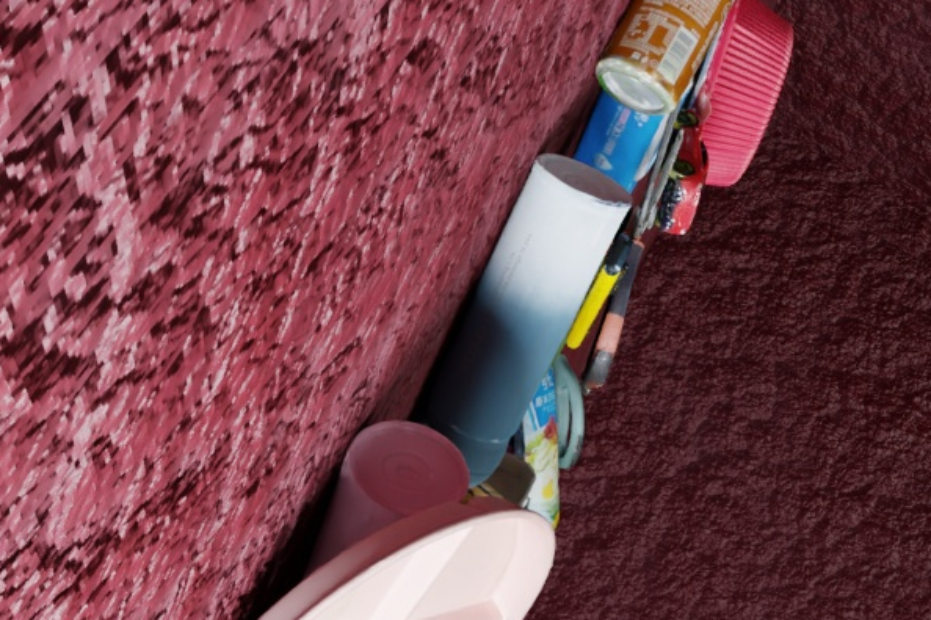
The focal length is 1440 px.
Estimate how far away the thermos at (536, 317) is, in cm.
89.3
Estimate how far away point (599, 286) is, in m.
0.93
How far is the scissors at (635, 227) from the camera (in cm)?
96.9
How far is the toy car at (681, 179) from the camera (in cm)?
99.5
